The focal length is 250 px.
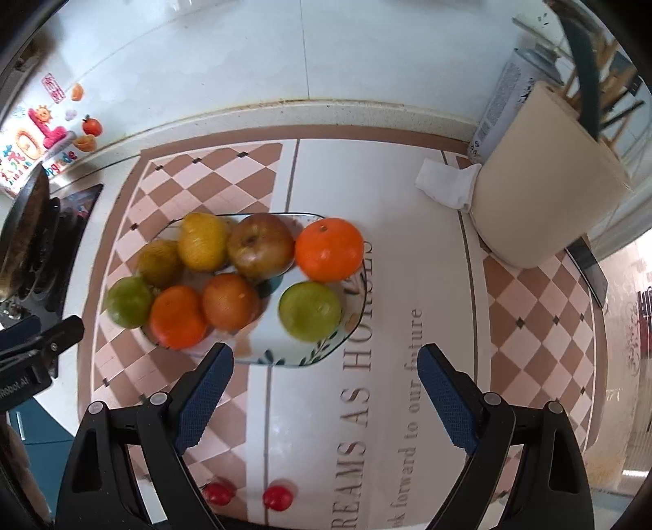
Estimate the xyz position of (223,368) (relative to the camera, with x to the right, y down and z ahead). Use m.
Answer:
(-0.045, 0.041, 0.100)

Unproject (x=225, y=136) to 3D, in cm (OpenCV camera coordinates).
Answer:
(-16.5, -23.4, 34.9)

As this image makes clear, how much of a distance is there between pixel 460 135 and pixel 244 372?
469 millimetres

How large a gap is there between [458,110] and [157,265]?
0.464m

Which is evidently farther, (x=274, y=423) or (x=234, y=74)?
(x=234, y=74)

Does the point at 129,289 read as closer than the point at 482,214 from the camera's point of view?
Yes

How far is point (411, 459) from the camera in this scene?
0.665 ft

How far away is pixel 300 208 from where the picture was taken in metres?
0.299

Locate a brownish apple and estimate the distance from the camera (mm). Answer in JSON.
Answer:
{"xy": [259, 245], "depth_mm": 214}

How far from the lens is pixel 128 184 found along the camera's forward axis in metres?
0.337

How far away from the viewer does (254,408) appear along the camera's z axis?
22.7 cm

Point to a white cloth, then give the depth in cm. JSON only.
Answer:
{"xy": [443, 183], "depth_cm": 29.5}

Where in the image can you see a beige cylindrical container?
(546,179)

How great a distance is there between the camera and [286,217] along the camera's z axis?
265mm

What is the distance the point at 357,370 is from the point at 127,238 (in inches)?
14.86

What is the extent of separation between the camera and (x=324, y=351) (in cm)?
21.9

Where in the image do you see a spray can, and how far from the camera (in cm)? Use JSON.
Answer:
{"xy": [505, 102], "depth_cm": 19.8}

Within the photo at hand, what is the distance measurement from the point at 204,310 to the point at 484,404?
0.714 feet

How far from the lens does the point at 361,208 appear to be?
296mm

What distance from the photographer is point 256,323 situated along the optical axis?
0.247 m
